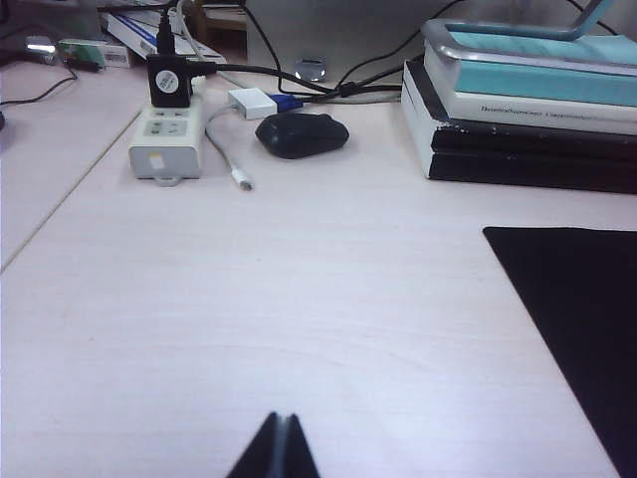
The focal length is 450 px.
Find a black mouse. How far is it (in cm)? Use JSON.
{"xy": [301, 134], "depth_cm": 44.0}
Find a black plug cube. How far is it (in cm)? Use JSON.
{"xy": [170, 84], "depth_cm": 42.8}
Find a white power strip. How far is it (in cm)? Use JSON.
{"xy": [167, 139], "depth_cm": 38.4}
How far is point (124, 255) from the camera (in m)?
0.315
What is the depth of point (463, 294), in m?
0.311
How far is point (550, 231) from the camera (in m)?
0.381
